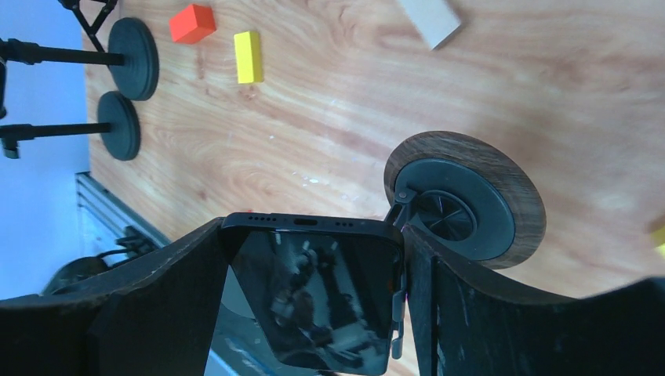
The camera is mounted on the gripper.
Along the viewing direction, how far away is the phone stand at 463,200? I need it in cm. 17.5 centimeters
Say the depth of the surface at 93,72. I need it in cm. 56.8 centimeters
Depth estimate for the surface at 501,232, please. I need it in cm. 17.0 centimeters
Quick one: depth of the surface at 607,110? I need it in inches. 8.1 inches
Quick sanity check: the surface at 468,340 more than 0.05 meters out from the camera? yes
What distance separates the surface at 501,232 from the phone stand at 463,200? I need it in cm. 2.4 centimeters
